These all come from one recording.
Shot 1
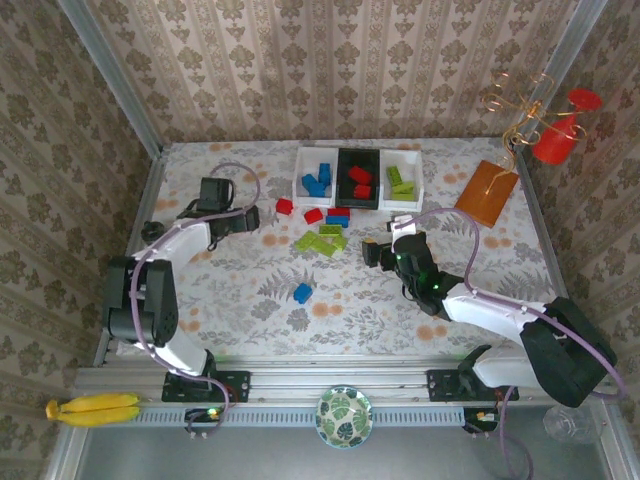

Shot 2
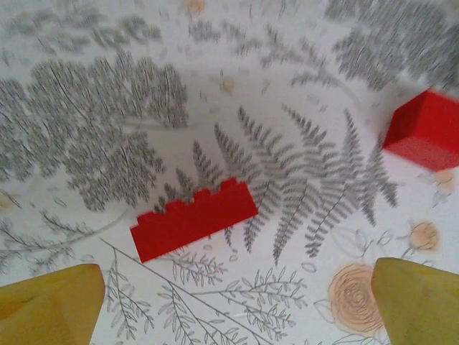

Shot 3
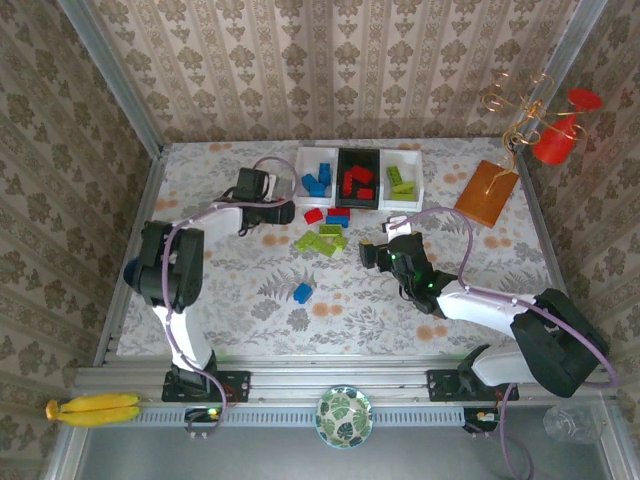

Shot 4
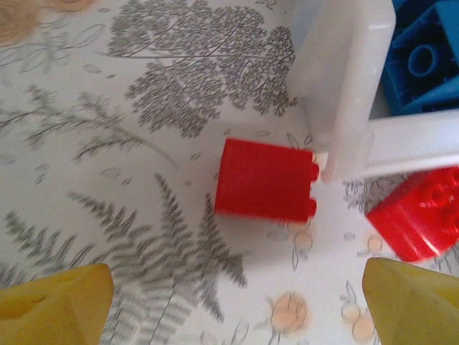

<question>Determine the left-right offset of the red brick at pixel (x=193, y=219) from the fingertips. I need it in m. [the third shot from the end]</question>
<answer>left by 0.022</answer>
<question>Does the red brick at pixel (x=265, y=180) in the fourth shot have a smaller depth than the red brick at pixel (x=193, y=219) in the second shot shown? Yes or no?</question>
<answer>yes</answer>
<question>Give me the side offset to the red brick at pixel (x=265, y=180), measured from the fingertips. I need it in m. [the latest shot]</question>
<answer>right by 0.012</answer>
